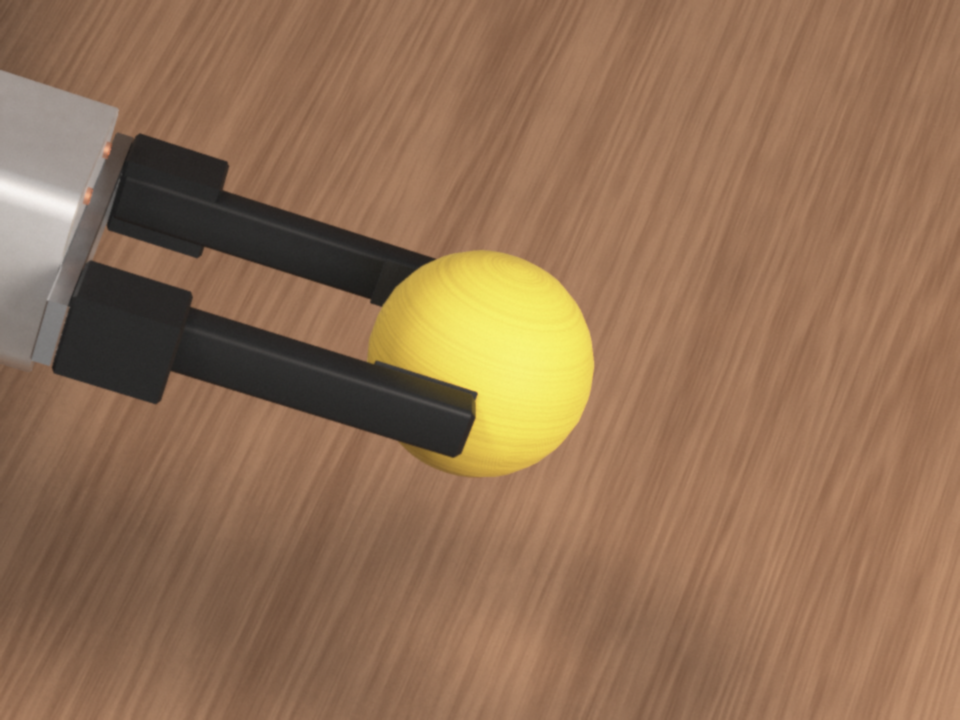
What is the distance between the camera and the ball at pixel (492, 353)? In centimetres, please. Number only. 61.5
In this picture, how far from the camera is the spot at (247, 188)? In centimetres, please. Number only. 101.8
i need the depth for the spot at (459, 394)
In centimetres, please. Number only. 60.9
